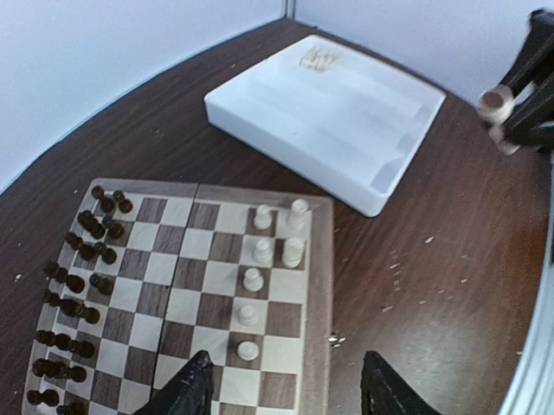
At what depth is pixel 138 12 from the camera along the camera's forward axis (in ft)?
1.223

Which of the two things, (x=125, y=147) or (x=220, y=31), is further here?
(x=220, y=31)

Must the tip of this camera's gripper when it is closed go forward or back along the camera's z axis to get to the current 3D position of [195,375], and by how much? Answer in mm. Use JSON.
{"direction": "back", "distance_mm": 19}

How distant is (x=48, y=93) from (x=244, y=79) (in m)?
0.324

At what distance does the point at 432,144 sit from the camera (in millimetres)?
396

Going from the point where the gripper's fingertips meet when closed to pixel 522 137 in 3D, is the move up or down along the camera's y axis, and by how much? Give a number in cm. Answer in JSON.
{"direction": "up", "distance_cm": 9.1}

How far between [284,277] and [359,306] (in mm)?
82

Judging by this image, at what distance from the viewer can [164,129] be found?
382 millimetres

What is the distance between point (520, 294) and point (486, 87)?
446mm

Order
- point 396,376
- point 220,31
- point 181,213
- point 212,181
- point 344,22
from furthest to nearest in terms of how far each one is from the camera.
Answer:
point 344,22 → point 220,31 → point 212,181 → point 181,213 → point 396,376

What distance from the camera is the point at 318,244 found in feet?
0.903

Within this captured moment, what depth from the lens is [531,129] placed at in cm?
10.2

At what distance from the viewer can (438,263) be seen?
0.296 metres

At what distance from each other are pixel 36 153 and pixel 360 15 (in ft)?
2.381

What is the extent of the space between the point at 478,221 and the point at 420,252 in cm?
11.3

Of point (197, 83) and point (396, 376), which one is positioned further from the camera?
point (197, 83)

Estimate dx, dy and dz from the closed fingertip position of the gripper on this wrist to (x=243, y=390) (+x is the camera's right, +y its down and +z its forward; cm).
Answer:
(-3.4, 8.7, 11.0)

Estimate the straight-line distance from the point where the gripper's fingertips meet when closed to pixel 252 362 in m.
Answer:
0.142

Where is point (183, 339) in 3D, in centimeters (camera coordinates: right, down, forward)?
(-8.5, 10.4, 22.0)

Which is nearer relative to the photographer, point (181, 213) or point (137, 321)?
point (137, 321)

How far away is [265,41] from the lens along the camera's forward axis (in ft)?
1.761

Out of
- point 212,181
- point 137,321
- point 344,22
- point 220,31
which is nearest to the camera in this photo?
point 137,321

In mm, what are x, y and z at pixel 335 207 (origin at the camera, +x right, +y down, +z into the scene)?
(57, -9, 327)

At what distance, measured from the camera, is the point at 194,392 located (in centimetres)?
7.3

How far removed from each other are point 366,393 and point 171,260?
219 mm

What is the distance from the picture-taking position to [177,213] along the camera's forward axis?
0.283 meters

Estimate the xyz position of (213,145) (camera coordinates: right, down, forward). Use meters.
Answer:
(-0.094, -0.092, 0.367)
